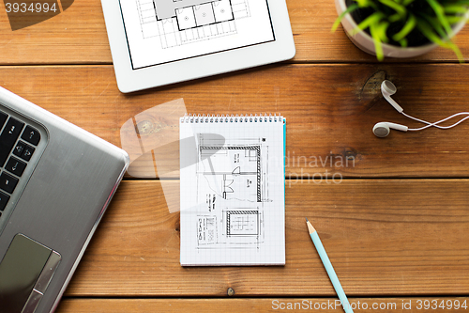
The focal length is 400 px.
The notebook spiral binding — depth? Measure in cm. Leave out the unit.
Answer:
56.6
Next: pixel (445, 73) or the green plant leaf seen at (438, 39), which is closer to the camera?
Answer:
green plant leaf seen at (438, 39)
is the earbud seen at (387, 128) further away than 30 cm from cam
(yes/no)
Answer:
yes
